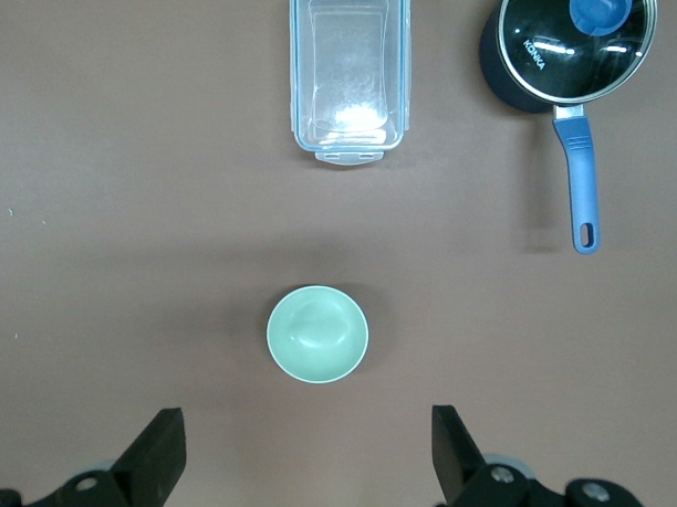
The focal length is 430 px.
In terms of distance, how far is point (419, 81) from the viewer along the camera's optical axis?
56.9 centimetres

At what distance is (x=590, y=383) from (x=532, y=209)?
272 millimetres

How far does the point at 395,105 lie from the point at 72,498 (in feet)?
1.69

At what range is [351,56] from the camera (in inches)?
21.20

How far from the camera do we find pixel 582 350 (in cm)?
61.1

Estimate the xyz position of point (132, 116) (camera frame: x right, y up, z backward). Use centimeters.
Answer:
(-28.2, 18.8, -58.3)

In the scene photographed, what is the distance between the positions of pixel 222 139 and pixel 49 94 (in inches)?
9.70

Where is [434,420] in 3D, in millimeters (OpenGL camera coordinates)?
(33, -58, -146)

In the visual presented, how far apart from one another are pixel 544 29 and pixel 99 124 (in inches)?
22.75

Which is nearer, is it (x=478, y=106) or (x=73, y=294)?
(x=478, y=106)

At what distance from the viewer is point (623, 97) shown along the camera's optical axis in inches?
22.20

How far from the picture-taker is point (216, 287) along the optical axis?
61.4cm

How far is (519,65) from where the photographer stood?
0.49m

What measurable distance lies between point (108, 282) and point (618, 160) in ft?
2.40

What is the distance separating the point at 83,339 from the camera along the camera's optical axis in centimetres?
62.8

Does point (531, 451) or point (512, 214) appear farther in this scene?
point (531, 451)

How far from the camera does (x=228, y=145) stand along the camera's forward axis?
23.04 inches

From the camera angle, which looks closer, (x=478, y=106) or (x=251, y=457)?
(x=478, y=106)

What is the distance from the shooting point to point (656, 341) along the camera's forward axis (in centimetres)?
60.7

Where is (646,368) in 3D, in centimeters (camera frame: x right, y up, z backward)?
(44.5, -16.6, -61.2)

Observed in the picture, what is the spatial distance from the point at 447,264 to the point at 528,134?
0.20 m
